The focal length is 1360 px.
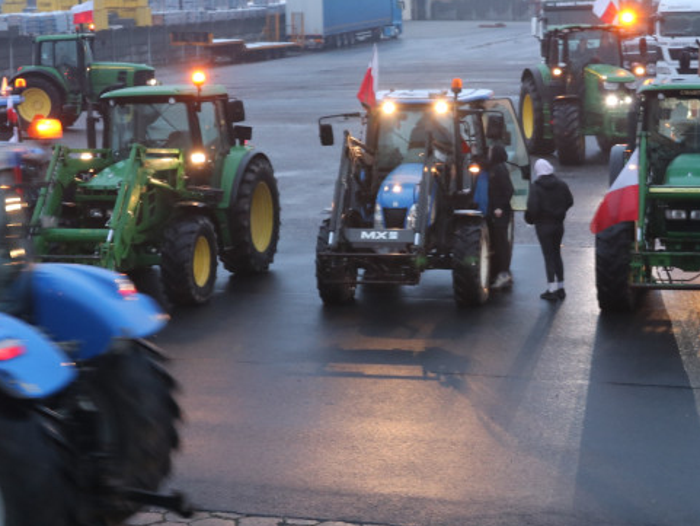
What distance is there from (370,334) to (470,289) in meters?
1.34

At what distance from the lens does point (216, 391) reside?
1125 centimetres

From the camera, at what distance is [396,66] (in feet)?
169

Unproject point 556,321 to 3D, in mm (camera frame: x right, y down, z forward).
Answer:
(2049, 578, 13389)

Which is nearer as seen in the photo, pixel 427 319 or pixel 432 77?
pixel 427 319

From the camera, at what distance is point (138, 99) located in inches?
597

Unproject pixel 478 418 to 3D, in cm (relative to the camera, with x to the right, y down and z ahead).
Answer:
(97, 118, 1032)

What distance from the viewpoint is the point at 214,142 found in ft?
50.6

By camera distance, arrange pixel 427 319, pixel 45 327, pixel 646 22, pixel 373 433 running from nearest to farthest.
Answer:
pixel 45 327
pixel 373 433
pixel 427 319
pixel 646 22

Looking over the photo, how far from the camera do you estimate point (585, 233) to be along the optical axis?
59.2ft

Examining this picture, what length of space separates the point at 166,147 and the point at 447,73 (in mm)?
32595

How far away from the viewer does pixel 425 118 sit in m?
14.9

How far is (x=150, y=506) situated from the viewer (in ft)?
25.2

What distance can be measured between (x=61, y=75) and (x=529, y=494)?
27453 millimetres

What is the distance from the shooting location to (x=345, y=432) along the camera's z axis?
33.1 ft

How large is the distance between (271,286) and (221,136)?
71.0 inches

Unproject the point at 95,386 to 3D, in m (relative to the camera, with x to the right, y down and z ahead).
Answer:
(-1.43, 0.69, 7.81)

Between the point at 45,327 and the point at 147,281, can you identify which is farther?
the point at 147,281

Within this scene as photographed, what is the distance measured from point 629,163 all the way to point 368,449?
585cm

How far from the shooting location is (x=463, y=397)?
10886mm

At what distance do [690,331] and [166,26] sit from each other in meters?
48.0

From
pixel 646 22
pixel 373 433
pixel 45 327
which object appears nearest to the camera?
pixel 45 327

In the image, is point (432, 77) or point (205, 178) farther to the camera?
point (432, 77)
